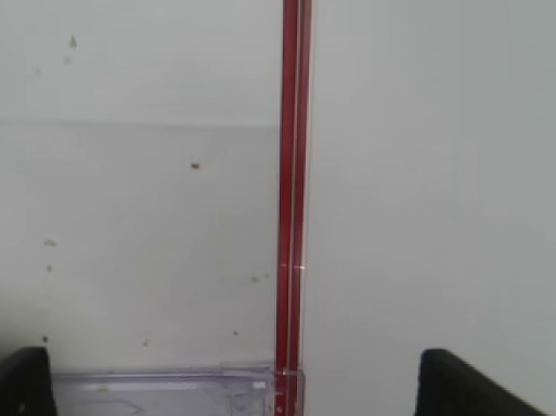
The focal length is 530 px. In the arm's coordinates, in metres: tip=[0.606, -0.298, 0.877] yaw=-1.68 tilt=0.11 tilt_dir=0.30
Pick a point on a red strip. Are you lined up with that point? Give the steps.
Red strip: pixel (296, 64)
Spot straight below the gripper: (244, 251)
Gap right in the picture ≈ 0.019 m
Gap up in the picture ≈ 0.075 m
Picture right, in the arm's axes = (cos(yaw), sin(yaw)) = (cos(-1.68), sin(-1.68)) = (-0.109, -0.994)
Picture up, in the arm's axes = (-sin(yaw), cos(yaw)) = (0.994, -0.109)
Move = gap right * picture right + gap up * picture up = 0.019 * (-0.109, -0.994) + 0.075 * (0.994, -0.109) = (0.072, -0.027) m
New position = tip + move = (0.606, -0.298) + (0.072, -0.027) = (0.678, -0.325) m
Distance to move = sqrt(0.072^2 + (-0.027)^2) = 0.077 m
Lined up (within 0.02 m)? 0.077 >= 0.02, so no
